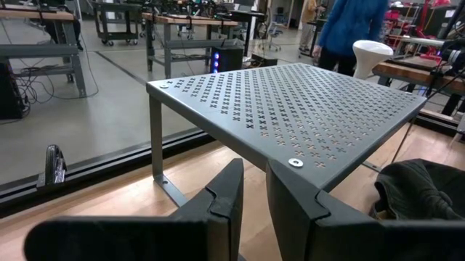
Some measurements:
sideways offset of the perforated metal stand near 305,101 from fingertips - right: 6.4 centimetres
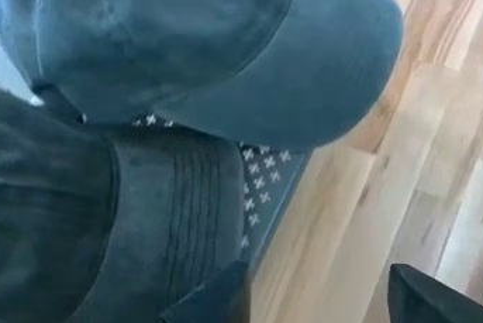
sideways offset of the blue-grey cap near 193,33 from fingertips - left: 6.0 centimetres
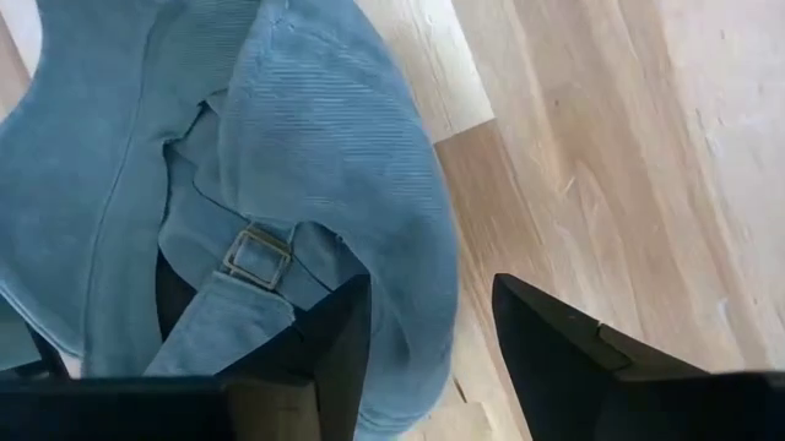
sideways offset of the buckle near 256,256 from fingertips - left: 6.6 centimetres
